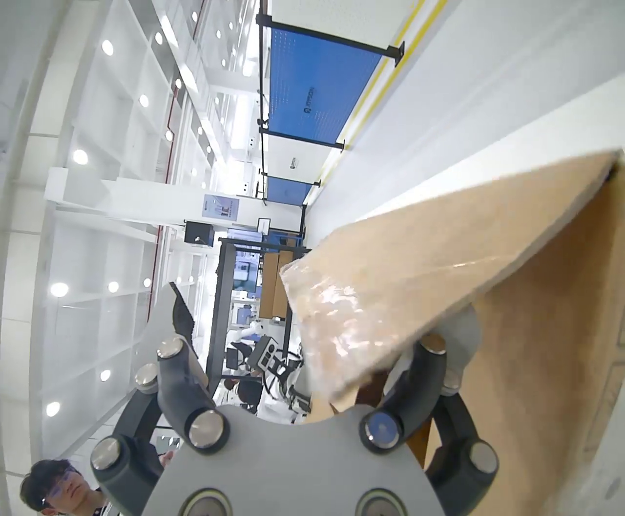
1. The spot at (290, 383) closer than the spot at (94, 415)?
yes
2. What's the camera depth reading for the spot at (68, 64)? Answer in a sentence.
From the lens, the spot at (68, 64) is about 2.34 metres away.
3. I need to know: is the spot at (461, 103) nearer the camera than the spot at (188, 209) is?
yes
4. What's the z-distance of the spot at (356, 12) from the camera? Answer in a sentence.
The range from the camera to the spot at (356, 12) is 1.20 metres.
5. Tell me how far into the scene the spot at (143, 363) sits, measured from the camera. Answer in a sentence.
Along the camera's viewing axis, the spot at (143, 363) is 0.08 metres out.
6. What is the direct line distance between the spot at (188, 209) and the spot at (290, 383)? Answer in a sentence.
The 3D distance between the spot at (188, 209) and the spot at (290, 383) comes to 3.41 metres.
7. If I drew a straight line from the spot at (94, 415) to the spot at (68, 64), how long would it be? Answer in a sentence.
The Euclidean distance from the spot at (94, 415) to the spot at (68, 64) measures 5.21 metres.
